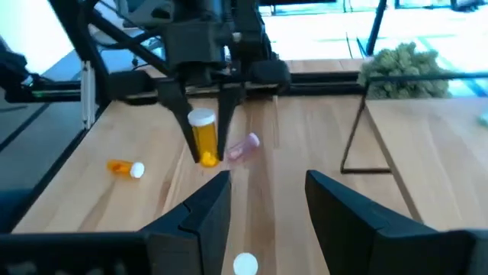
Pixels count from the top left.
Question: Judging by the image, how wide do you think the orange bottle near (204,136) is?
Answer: 2.2 centimetres

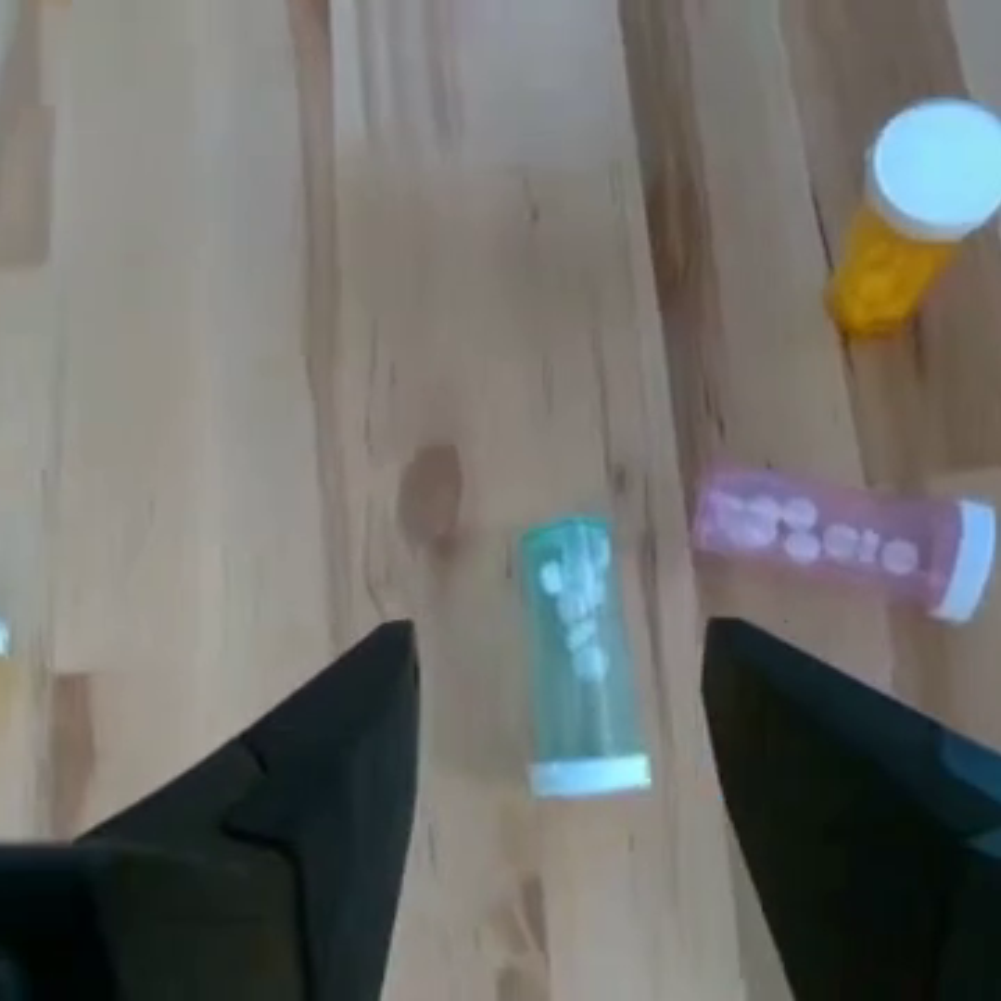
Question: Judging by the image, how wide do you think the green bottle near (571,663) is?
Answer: 2.5 centimetres

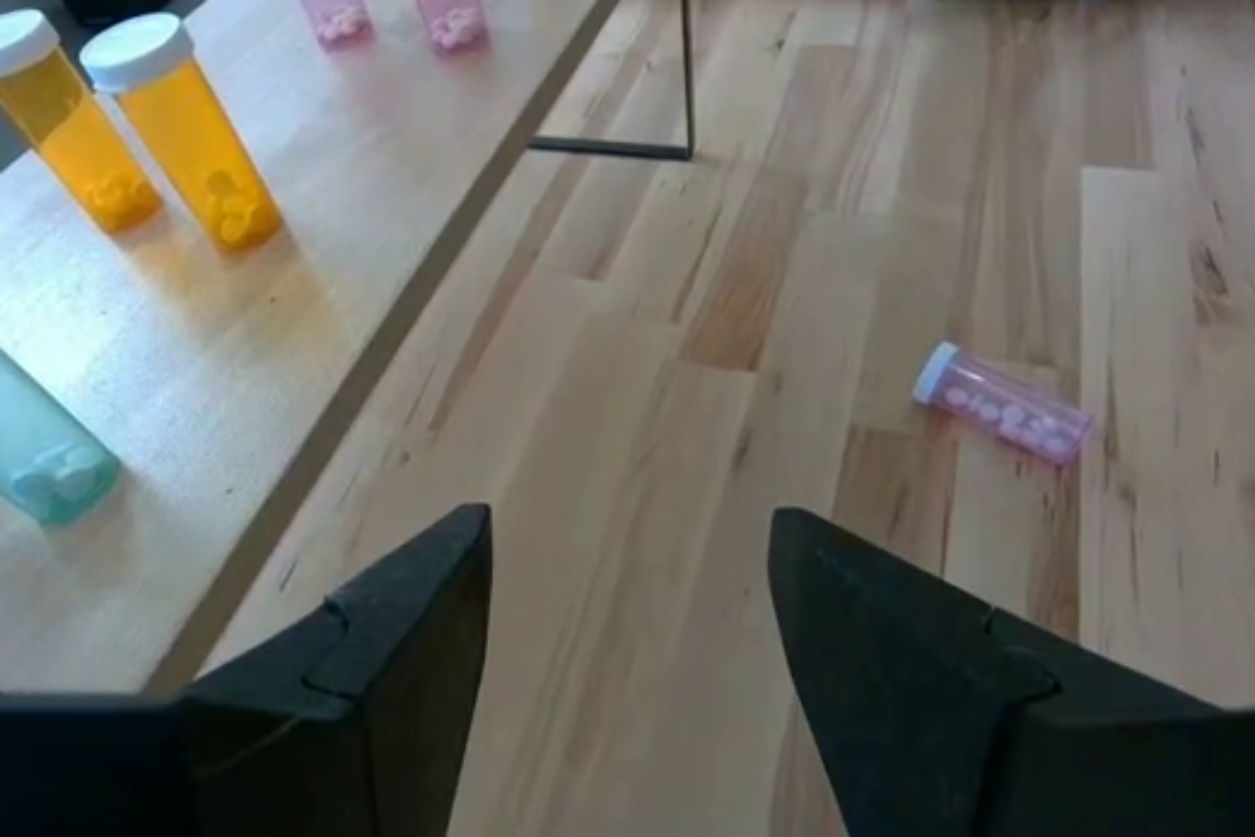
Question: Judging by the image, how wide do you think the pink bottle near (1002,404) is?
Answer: 2.3 centimetres

